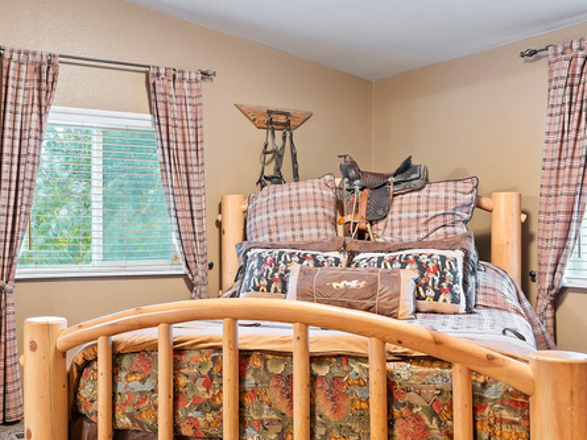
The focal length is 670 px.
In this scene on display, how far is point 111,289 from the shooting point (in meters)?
3.82

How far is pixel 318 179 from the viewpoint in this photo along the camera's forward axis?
393 centimetres

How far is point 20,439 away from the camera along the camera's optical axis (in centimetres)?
310

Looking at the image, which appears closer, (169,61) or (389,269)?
(389,269)

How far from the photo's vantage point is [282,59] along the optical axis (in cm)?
450

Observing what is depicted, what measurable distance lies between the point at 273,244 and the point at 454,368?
6.82 feet

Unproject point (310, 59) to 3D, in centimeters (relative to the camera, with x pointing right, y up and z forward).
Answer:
(9, 107, 458)

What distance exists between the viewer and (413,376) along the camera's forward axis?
1.75 meters

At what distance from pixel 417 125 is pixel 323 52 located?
785 mm

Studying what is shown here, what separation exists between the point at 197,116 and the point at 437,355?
2.74m

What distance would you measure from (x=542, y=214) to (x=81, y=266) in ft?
8.31

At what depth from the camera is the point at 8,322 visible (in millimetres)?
3356

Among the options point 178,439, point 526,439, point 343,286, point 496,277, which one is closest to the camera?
point 526,439

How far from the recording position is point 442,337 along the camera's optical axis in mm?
1660

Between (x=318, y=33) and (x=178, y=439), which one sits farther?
(x=318, y=33)

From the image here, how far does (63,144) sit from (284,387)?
2.46 meters

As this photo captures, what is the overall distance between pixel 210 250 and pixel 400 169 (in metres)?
1.24

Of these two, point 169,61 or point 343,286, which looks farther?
point 169,61

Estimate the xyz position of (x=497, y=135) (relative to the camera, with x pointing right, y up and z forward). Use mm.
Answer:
(1132, 476, 4066)

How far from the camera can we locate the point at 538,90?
3.88 m

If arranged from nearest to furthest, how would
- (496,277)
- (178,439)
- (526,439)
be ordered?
(526,439) → (178,439) → (496,277)

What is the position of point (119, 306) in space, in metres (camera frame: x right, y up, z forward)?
(-1.04, -0.52, 3.83)

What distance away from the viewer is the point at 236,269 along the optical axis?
4.00 metres
